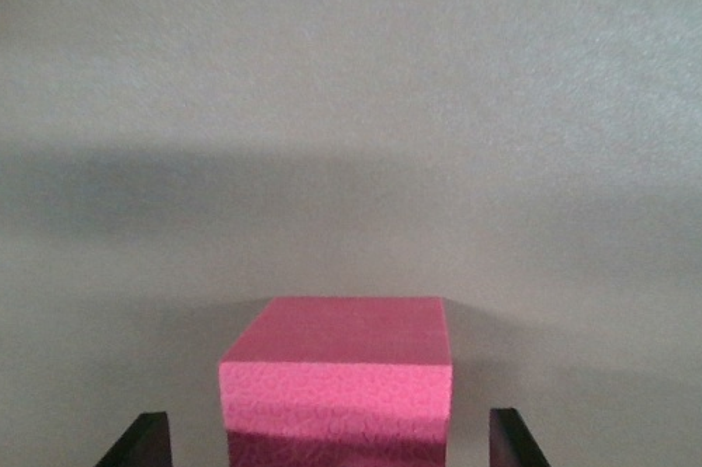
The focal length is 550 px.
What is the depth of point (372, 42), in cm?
17.9
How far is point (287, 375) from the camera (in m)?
0.136
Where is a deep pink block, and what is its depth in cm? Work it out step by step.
Location: (337, 383)
Edges: (226, 426), (447, 426)
Size in the image = 447 - 226 = 221 px
Actual size ≈ 5.6 cm
Depth = focal length * actual size / size in the image = 550 * 5.6 / 221 = 13.9 cm
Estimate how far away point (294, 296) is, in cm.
19.5
